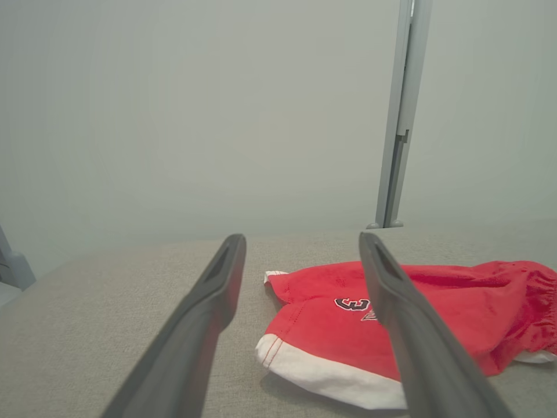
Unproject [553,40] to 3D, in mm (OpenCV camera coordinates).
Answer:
(700, -436, 644)

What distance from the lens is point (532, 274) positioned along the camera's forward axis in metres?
0.26

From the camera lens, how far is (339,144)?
729 millimetres

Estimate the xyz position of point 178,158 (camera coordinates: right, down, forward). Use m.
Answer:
(-0.238, -0.120, 0.712)

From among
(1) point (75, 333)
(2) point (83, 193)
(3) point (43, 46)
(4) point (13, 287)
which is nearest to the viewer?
(1) point (75, 333)

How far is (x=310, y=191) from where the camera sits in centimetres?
76.7

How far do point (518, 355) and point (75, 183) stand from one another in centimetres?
87.4

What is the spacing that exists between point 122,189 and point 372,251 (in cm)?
75.6

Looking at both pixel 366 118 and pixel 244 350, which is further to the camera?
pixel 366 118

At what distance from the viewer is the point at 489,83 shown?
27.08 inches

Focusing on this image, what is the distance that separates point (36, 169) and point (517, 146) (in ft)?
4.09

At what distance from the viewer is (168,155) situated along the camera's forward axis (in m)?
0.71

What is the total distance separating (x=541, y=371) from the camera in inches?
8.79

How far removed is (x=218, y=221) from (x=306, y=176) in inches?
10.30

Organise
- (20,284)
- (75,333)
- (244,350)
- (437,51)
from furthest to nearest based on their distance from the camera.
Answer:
1. (20,284)
2. (437,51)
3. (75,333)
4. (244,350)

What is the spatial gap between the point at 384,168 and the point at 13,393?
0.79 meters

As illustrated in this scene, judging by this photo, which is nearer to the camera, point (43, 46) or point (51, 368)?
point (51, 368)

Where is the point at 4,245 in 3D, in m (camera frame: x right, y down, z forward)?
(-0.692, 0.093, 0.752)

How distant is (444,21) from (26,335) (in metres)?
0.94

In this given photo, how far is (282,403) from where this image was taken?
223 mm

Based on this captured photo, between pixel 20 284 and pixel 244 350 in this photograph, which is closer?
pixel 244 350

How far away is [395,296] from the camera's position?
0.07 meters

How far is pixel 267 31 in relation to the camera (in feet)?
2.07
